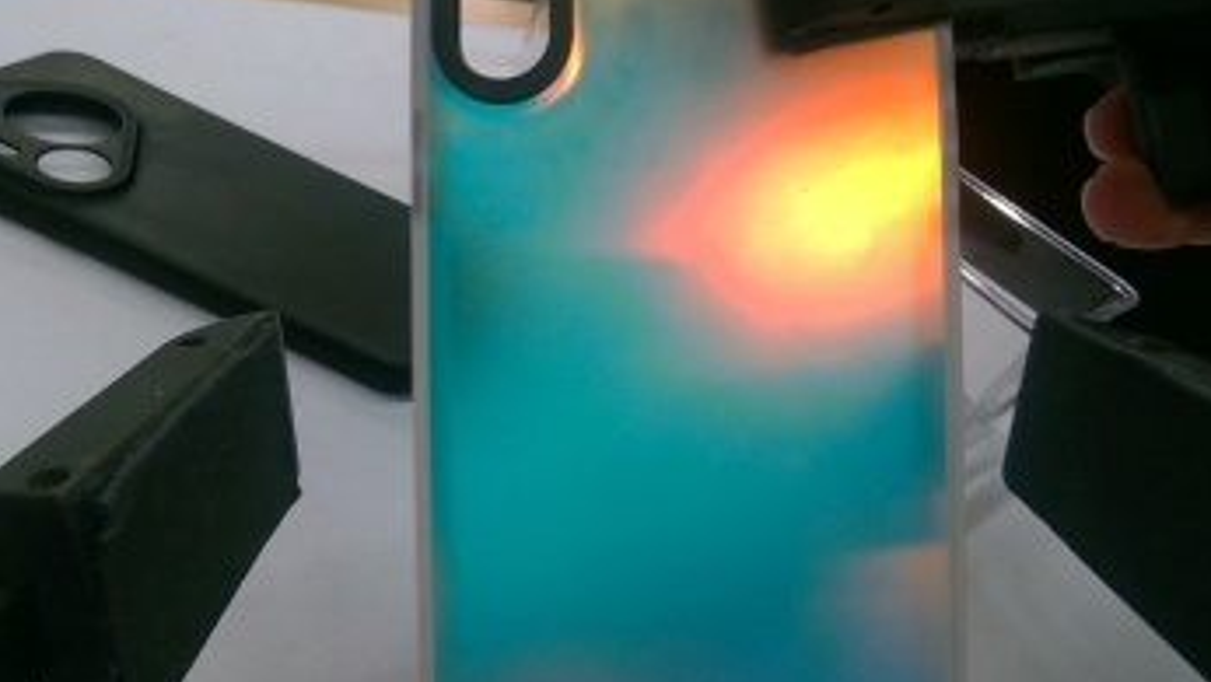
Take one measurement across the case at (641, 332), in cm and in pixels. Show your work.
Actual span ≈ 7.1 cm
Edges: (414, 332), (957, 332)
Apparent span = 957 - 414 = 543 px
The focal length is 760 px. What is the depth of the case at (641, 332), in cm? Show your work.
Distance from the camera = focal length · actual span / apparent span = 760 · 7.1 / 543 = 9.9 cm
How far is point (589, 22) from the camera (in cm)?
9.8
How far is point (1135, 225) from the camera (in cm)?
13.9
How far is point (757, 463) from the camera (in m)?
0.099
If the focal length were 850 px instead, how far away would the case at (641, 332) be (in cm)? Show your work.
Distance from the camera = focal length · actual span / apparent span = 850 · 7.1 / 543 = 11.1 cm
